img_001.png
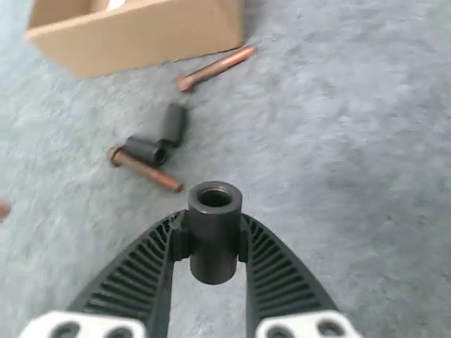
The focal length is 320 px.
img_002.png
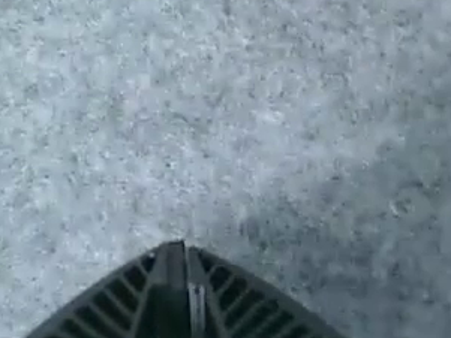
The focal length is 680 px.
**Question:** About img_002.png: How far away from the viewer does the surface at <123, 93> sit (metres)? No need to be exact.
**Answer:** Around 0.18 m.

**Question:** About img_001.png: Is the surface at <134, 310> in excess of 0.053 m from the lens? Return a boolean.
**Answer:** true

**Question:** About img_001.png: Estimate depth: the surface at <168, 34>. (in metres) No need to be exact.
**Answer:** About 0.27 m.

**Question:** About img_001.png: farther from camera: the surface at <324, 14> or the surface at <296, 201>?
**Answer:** The surface at <324, 14>.

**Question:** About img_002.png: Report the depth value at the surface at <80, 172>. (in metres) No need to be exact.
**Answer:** 0.18 m, roughly.

